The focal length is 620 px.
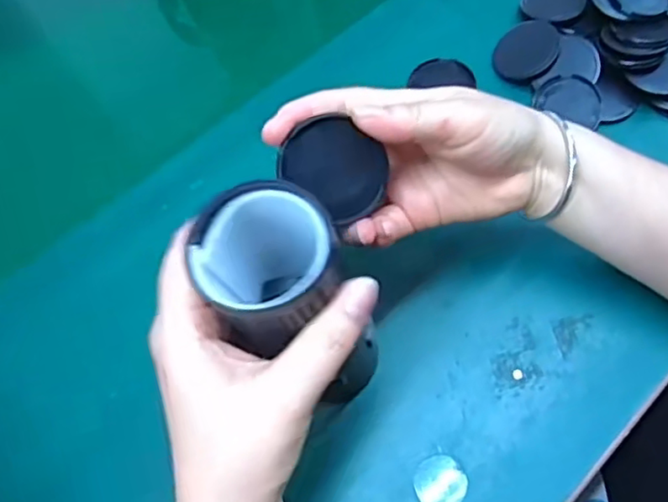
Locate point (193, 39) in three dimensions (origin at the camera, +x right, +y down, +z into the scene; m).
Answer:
(-0.129, -0.204, 0.641)

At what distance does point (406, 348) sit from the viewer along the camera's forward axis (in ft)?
1.25

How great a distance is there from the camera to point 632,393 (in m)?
0.35

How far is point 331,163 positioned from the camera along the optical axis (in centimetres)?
29.1

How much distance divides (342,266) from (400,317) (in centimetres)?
4.8

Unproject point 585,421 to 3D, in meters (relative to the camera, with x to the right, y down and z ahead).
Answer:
(0.149, 0.101, 0.347)

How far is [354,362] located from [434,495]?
89 mm

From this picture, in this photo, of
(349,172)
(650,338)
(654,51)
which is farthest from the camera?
(654,51)

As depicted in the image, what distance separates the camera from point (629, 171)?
313 millimetres

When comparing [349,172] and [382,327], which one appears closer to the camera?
[349,172]

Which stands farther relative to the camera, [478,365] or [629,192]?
[478,365]

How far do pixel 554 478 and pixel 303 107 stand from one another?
242 millimetres

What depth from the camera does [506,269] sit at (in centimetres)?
39.1

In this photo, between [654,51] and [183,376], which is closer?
[183,376]

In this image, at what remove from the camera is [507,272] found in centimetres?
39.0

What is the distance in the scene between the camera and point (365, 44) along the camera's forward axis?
19.61 inches

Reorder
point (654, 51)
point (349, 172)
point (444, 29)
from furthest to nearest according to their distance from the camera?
point (444, 29), point (654, 51), point (349, 172)

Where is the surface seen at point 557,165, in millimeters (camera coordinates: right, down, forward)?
(121, -46, 320)

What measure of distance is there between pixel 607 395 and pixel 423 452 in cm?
11.5

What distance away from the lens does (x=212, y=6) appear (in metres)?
0.62

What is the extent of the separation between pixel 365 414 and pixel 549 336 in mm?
121

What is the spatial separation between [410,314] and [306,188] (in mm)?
134

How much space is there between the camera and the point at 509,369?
365 millimetres
